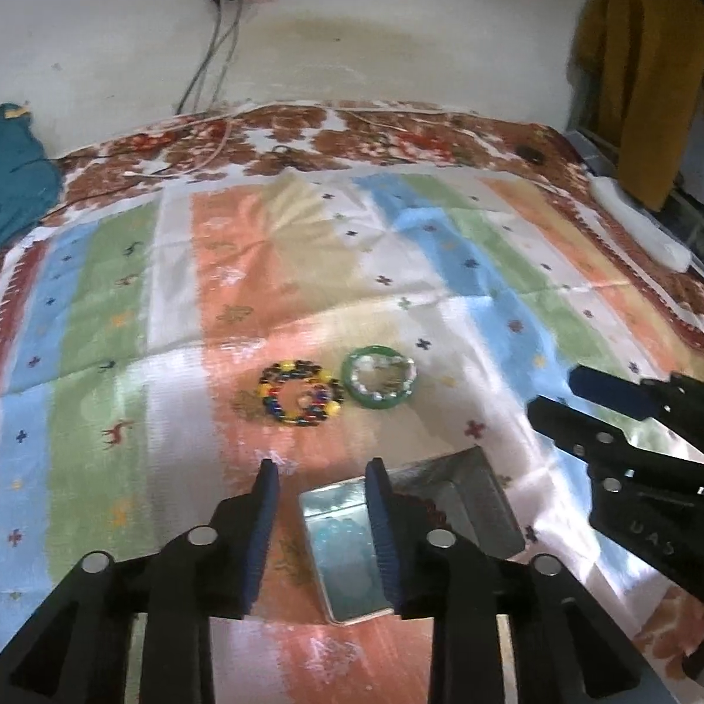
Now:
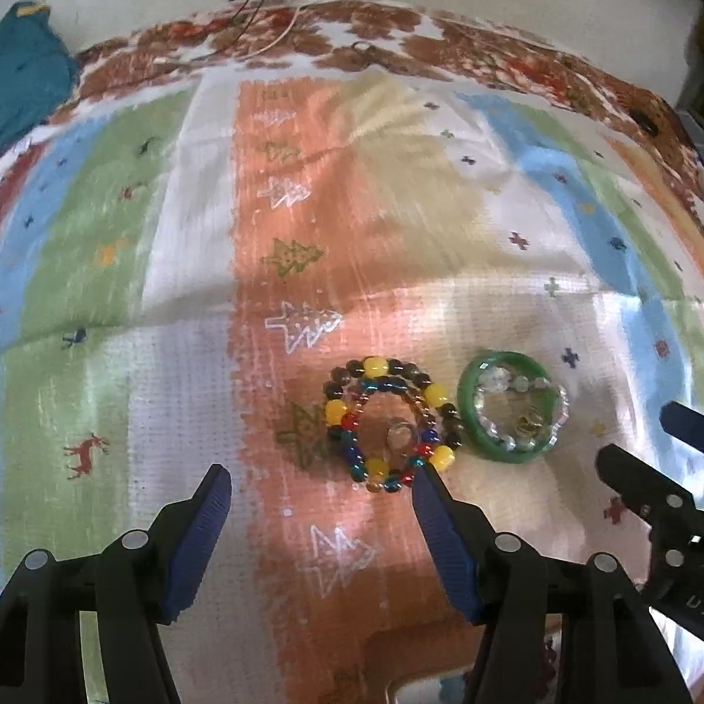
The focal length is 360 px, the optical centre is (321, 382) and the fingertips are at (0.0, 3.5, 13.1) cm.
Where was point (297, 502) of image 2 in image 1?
[247, 438]
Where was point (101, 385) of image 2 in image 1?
[127, 390]
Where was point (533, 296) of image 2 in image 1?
[390, 311]
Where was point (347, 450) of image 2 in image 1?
[274, 410]
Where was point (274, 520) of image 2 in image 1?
[234, 448]
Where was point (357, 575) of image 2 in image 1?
[288, 478]
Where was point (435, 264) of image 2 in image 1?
[320, 304]
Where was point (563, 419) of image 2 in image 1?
[413, 377]
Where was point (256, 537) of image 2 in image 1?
[223, 457]
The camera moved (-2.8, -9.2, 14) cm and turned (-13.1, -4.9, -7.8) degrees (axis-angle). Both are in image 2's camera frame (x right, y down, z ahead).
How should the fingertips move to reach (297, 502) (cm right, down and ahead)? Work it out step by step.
Same point in image 1: (247, 438)
Lens distortion: small
Corrected for the turn = (247, 438) rotated by (13.1, 4.9, 7.8) degrees = (278, 347)
Shift in y = 347 - 502 = -155 px
Pixels from centre = 347 - 382 = -35 px
Depth = (focal length × move down - pixels from centre × move ahead) / shift = (360 × (-9.2) - (-35) × 14) / (-155) = (-3312 - (-490)) / (-155) = -2822 / (-155) = 18.2 cm
Right of the camera ≈ -1.2 cm
Down from the camera ≈ 6.3 cm
Offset = (right, down, depth) - fingertips = (-1.2, 6.3, 18.2) - (0.0, 3.5, 13.1) = (-1.2, 2.8, 5.1) cm
Between the fingers? no
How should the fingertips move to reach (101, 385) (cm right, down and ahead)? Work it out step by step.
Same point in image 1: (127, 390)
Lens distortion: large, but it mostly cancels out here
Corrected for the turn = (127, 390) rotated by (13.1, 4.9, 7.8) degrees = (166, 284)
Shift in y = 284 - 385 = -101 px
Pixels from centre = 284 - 382 = -98 px
Depth = (focal length × move down - pixels from centre × move ahead) / shift = (360 × (-9.2) - (-98) × 14) / (-101) = (-3312 - (-1372)) / (-101) = -1940 / (-101) = 19.2 cm
Right of the camera ≈ -13.5 cm
Down from the camera ≈ 0.1 cm
Offset = (right, down, depth) - fingertips = (-13.5, 0.1, 19.2) - (0.0, 3.5, 13.1) = (-13.5, -3.4, 6.1) cm
Between the fingers? no
